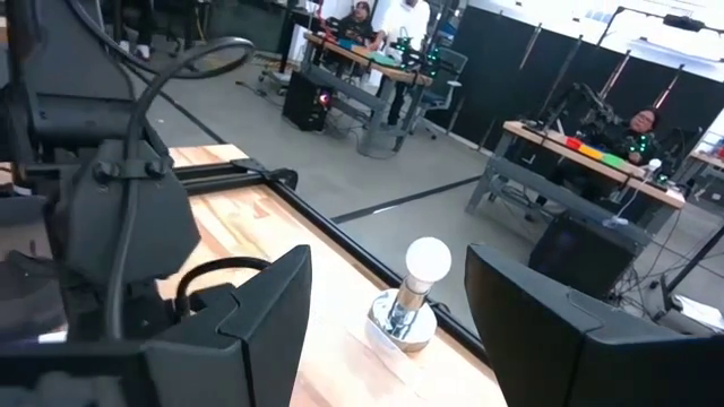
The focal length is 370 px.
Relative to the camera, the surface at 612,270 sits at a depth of 91.2 in.
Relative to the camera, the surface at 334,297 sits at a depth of 21.7 in.
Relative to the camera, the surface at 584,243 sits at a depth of 93.8 in.
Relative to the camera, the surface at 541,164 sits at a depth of 114.1 in.
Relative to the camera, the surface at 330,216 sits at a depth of 96.0 in.
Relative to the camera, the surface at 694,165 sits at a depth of 130.0 in.
